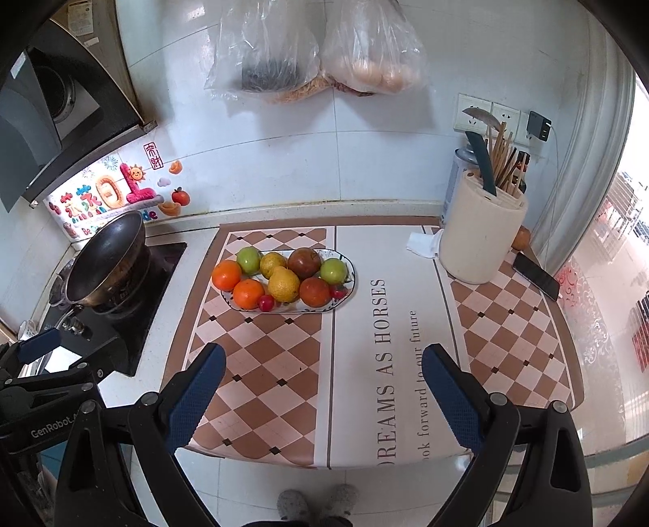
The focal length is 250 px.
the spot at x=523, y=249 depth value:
20 in
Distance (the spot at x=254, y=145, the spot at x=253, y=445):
24 in
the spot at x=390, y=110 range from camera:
17 in
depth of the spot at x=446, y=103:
15 in
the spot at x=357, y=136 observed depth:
19 in
